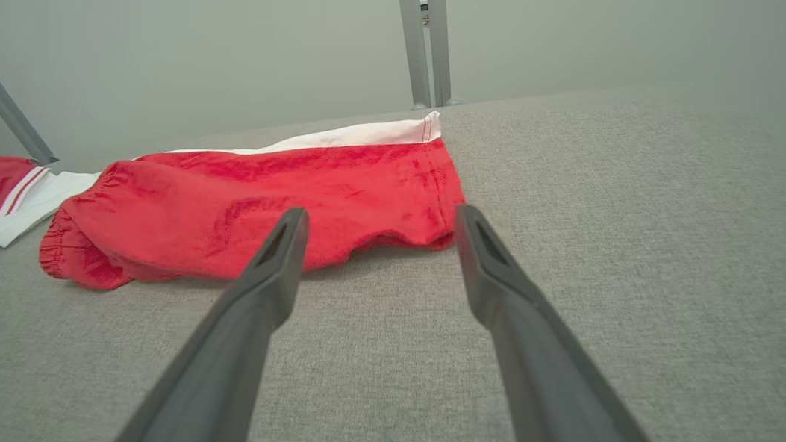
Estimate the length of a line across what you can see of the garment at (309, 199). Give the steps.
Actual size ≈ 31.1 cm
Edge pixels: (42, 239), (457, 178)
Apparent size = √((457 - 42)² + (239 - 178)²) = 419 px
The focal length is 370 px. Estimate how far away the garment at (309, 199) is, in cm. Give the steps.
Depth = focal length × actual size / apparent size = 370 × 31.1 / 419 = 27.5 cm
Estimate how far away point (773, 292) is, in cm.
17.4
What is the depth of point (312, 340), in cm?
20.1
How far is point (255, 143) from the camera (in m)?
0.430
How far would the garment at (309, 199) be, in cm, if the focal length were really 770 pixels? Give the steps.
Depth = focal length × actual size / apparent size = 770 × 31.1 / 419 = 57.2 cm
